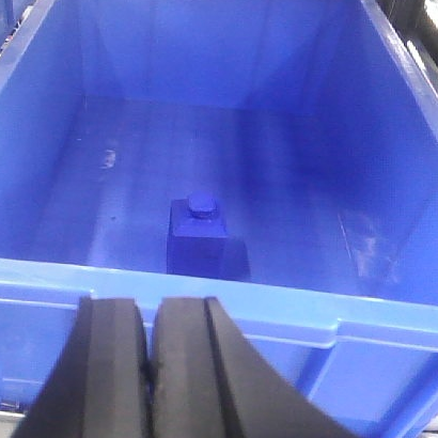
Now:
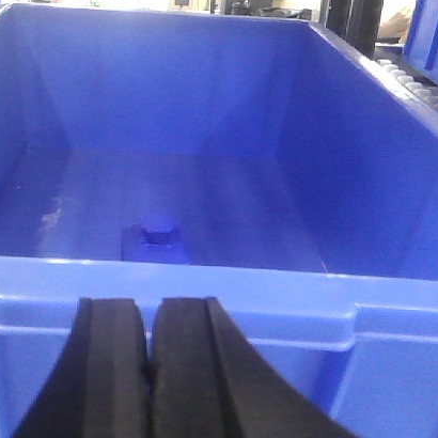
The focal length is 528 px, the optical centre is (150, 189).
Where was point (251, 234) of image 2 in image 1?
[282, 195]
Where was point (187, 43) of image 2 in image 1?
[237, 5]
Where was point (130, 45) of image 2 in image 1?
[183, 6]
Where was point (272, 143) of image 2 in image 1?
[312, 101]
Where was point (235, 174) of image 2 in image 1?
[274, 131]
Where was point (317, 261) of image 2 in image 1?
[338, 224]
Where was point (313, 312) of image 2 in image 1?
[307, 324]
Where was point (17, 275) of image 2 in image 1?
[104, 285]
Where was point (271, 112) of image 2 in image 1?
[313, 73]
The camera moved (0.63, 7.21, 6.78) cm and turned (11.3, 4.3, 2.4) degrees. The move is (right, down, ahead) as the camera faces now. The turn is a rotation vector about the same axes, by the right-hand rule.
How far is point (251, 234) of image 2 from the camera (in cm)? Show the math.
Match in image 1: (282, 195)
Lens distortion: small
Corrected for the turn = (282, 195) rotated by (-11.3, -4.3, -2.4) degrees = (245, 295)
Disparity in y = 295 - 234 = 61 px
Pixels from centre = 295 - 189 = 106 px
Depth = (focal length * move down - pixels from centre * move ahead) / disparity = (528 * 7.21 - 106 * 6.78) / 61 = (3806.88 - 718.68) / 61 = 3088.2 / 61 = 50.6 cm
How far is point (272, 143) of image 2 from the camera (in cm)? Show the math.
Match in image 1: (312, 101)
Lens distortion: small
Corrected for the turn = (312, 101) rotated by (-11.3, -4.3, -2.4) degrees = (266, 201)
Disparity in y = 201 - 143 = 58 px
Pixels from centre = 201 - 189 = 12 px
Depth = (focal length * move down - pixels from centre * move ahead) / disparity = (528 * 7.21 - 12 * 6.78) / 58 = (3806.88 - 81.36) / 58 = 3725.52 / 58 = 64.2 cm
